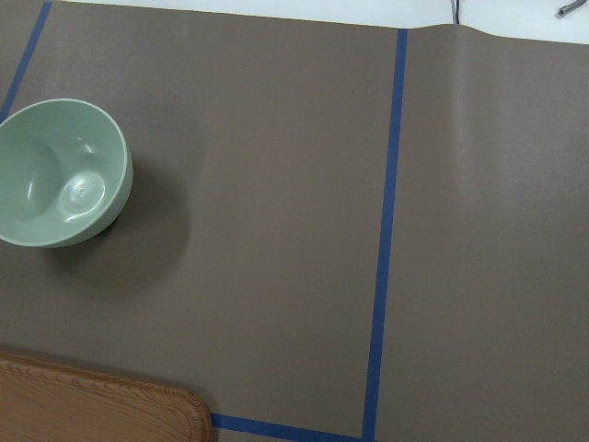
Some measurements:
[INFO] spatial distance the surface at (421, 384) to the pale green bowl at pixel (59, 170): 0.374 metres
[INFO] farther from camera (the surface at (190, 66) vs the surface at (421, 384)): The surface at (190, 66)
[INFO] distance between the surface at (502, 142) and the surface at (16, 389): 0.475 metres
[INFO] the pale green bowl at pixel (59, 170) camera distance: 0.403 metres
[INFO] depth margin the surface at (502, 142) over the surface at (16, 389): 0.053 metres
